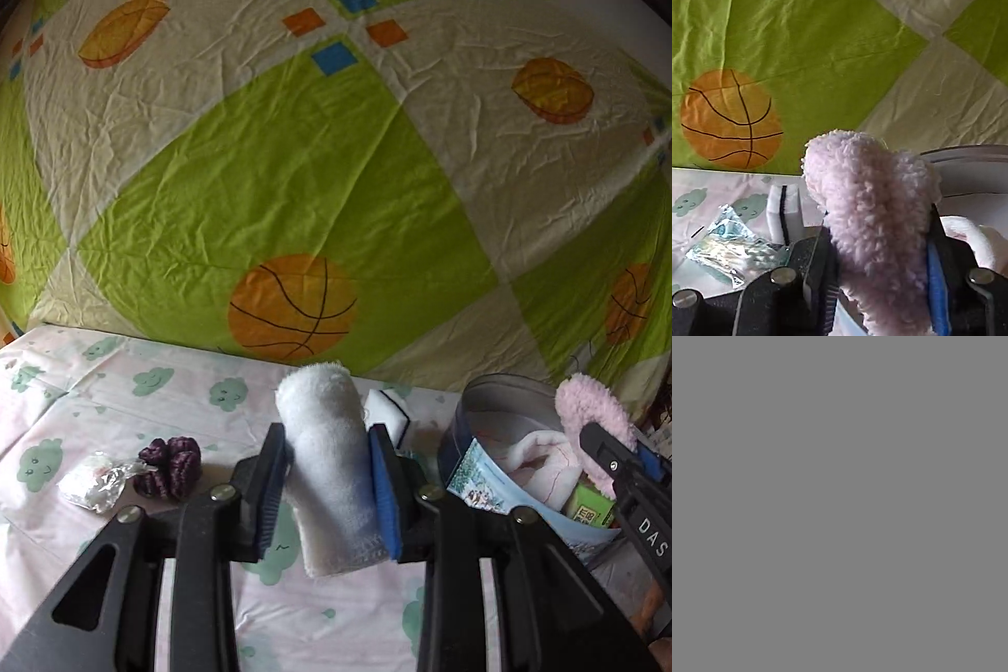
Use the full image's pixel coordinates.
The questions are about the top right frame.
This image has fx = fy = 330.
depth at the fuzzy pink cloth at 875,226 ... 10 cm.
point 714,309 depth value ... 8 cm.
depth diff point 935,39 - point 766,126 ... -9 cm.
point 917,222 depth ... 10 cm.
